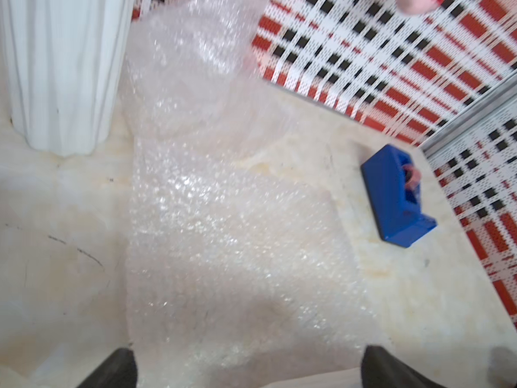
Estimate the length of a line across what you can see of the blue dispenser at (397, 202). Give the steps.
Real span ~ 15.5 cm
Edges: (378, 151), (413, 242)
Span in the image = sqrt((413 - 378)**2 + (242 - 151)**2) = 97 px
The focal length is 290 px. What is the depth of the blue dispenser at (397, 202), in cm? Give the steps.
Depth = focal length * real span / span in the image = 290 * 15.5 / 97 = 46.3 cm
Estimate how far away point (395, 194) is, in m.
0.466
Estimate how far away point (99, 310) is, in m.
0.229
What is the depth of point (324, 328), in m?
0.325
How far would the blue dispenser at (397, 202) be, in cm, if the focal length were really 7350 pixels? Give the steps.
Depth = focal length * real span / span in the image = 7350 * 15.5 / 97 = 1174.5 cm
